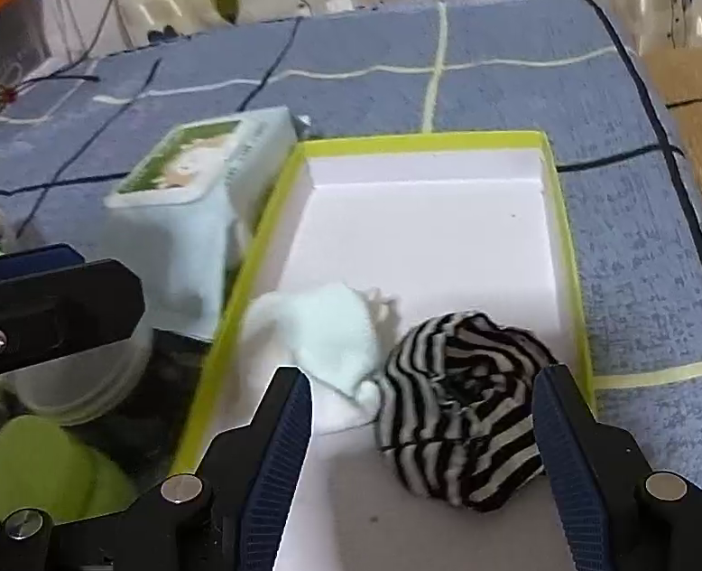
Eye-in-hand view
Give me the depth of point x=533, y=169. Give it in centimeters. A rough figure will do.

approximately 32 centimeters

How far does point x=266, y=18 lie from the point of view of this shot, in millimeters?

approximately 631 millimeters

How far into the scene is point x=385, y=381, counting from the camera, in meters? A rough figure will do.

approximately 0.23 meters

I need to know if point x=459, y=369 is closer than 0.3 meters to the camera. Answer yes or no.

yes

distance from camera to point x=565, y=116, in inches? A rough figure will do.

approximately 14 inches

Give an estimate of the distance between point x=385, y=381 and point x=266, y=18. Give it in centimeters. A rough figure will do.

approximately 56 centimeters

